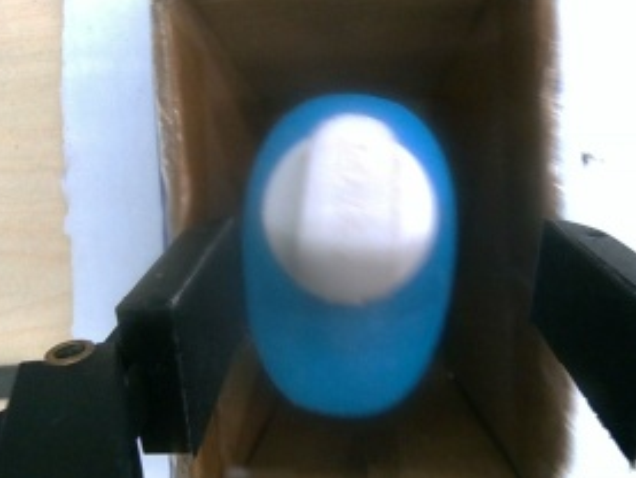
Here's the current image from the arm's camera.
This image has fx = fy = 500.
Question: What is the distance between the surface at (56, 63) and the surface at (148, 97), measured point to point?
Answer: Approx. 6.7 centimetres.

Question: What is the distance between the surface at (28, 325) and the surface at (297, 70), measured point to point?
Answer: Approx. 23.3 centimetres.

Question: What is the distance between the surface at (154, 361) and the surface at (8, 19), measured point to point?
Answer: Approx. 33.1 centimetres.

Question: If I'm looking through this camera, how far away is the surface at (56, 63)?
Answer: Approx. 30.9 centimetres.

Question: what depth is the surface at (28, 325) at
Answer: Approx. 30.7 centimetres.

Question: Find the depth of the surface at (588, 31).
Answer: Approx. 27.8 centimetres.

